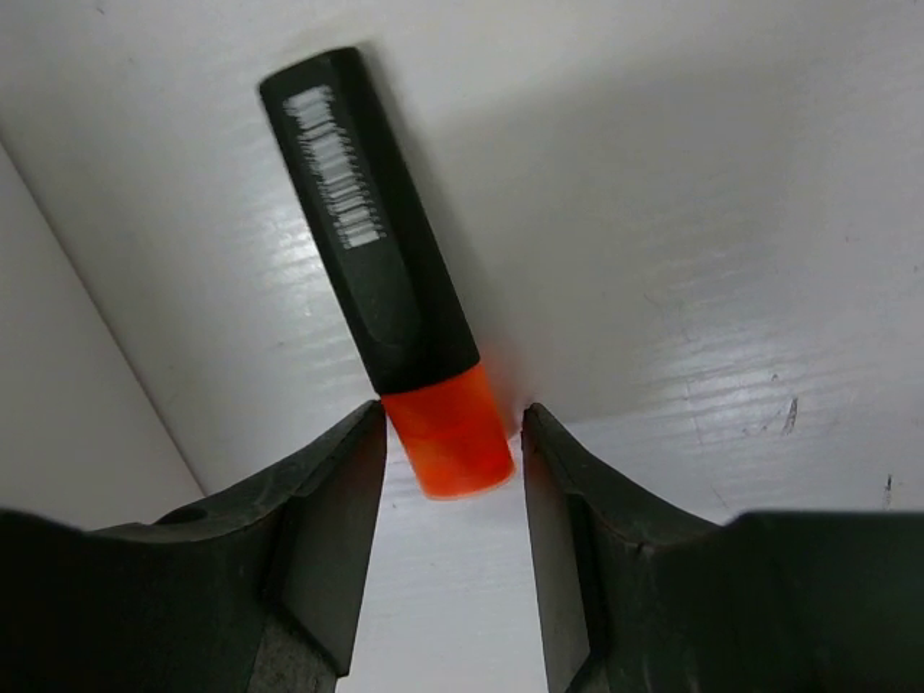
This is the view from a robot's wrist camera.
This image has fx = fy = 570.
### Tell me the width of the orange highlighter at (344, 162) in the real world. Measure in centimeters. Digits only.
2.4

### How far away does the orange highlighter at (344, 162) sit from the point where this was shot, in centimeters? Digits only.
11.5

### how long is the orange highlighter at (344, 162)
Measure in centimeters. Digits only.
10.2

